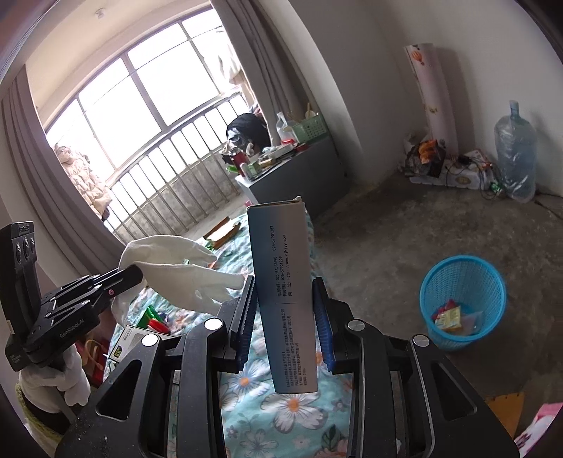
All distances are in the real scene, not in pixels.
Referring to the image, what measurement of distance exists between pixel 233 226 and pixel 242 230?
3.8 cm

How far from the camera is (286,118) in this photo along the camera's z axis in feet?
3.80

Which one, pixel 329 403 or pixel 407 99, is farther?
pixel 407 99

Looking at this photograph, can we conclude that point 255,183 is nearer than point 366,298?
No

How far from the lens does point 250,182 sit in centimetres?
112.0

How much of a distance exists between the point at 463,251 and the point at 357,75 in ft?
3.42

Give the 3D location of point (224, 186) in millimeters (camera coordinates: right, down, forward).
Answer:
(-719, -508, 2316)

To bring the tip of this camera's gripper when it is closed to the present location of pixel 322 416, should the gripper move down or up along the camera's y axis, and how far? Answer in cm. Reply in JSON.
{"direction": "down", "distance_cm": 14.9}

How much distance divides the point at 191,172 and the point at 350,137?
5.591ft

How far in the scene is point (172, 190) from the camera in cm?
209.3

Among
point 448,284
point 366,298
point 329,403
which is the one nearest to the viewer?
point 329,403

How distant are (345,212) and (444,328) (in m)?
0.85

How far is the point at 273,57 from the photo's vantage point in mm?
1034

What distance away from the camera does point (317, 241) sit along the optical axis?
1133mm

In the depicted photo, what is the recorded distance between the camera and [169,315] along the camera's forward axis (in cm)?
39.1

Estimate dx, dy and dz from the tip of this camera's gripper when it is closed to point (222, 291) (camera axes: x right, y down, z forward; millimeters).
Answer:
(-58, 15, 46)

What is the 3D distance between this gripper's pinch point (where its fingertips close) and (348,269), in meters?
0.82

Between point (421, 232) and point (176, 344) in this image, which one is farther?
point (421, 232)

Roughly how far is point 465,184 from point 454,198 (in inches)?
4.62

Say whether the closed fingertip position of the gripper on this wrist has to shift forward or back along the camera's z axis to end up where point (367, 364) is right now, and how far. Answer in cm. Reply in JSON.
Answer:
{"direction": "back", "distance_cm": 7.3}

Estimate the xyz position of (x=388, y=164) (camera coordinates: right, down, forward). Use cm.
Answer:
(65.4, -43.5, 125.3)

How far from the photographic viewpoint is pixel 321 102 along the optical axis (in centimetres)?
115.8

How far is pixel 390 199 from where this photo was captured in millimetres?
1107

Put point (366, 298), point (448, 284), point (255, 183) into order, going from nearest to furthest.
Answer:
point (448, 284) < point (366, 298) < point (255, 183)

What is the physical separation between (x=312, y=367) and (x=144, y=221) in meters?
2.59

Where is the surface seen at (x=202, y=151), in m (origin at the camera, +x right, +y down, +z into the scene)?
(-0.918, -0.849, 2.061)

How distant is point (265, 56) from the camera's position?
1.02m
